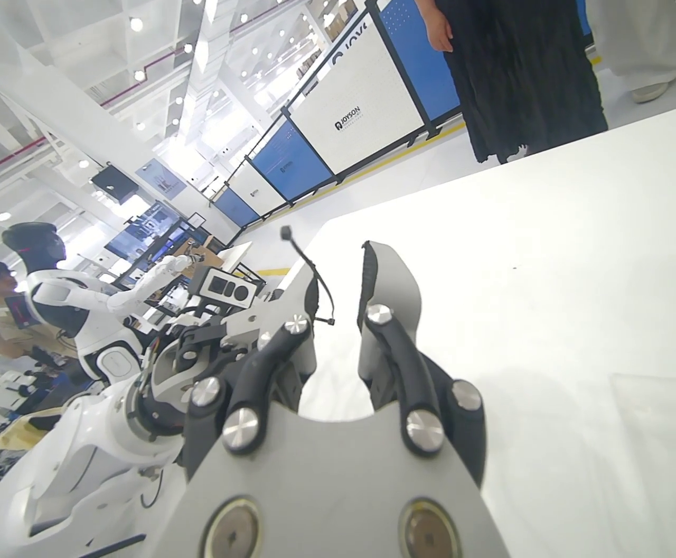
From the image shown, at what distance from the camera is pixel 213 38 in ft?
12.423

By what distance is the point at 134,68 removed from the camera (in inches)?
144.06

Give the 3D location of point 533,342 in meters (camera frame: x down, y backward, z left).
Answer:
(0.068, -0.216, -0.173)

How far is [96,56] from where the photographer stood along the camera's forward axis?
334.1 centimetres

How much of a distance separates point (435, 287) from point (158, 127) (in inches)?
238.47

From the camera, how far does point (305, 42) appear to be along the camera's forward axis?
12.946 ft

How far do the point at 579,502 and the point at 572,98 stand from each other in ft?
3.970

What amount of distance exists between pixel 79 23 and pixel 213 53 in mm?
1677

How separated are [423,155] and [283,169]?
2.067m

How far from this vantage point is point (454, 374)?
23.9cm

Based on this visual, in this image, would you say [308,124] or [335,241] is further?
[308,124]

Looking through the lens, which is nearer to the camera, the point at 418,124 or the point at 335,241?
the point at 335,241

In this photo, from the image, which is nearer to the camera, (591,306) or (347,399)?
(591,306)

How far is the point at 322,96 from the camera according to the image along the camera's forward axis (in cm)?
241.2

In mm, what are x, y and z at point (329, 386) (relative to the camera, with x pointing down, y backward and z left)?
(165, -330, 16)

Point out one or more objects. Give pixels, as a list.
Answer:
- zip tie (326, 287)

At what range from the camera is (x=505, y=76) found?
0.923 m

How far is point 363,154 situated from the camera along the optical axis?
8.893ft
